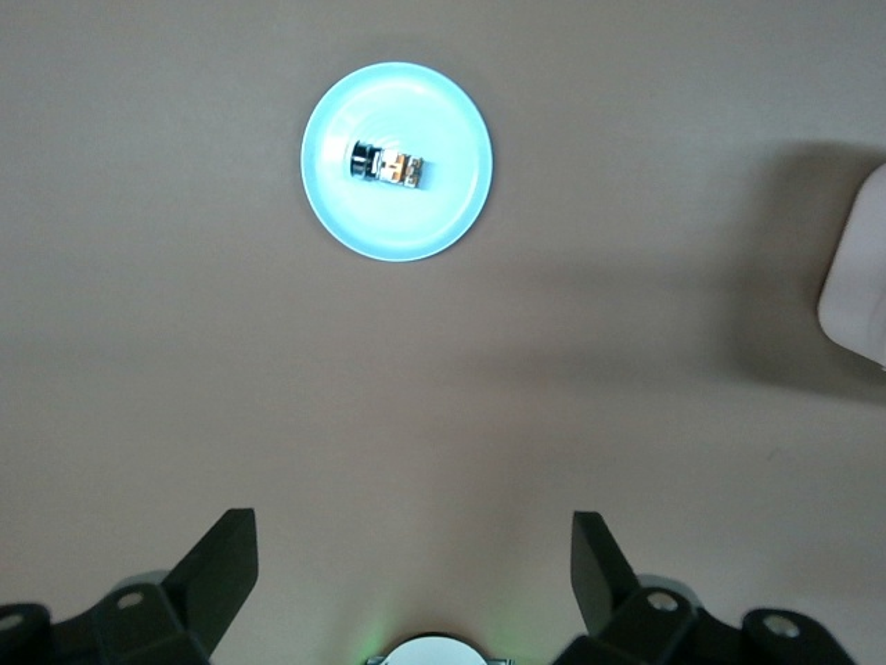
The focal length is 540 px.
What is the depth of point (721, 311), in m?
0.571
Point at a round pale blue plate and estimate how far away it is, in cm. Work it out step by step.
Location: (404, 107)
Edges: (396, 63), (396, 261)
Apparent size = 261 - 63 = 198 px
Actual size: about 18.6 cm
Depth = focal length * actual size / apparent size = 540 * 18.6 / 198 = 50.7 cm
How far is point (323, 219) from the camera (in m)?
0.531
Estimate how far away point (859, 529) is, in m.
0.637
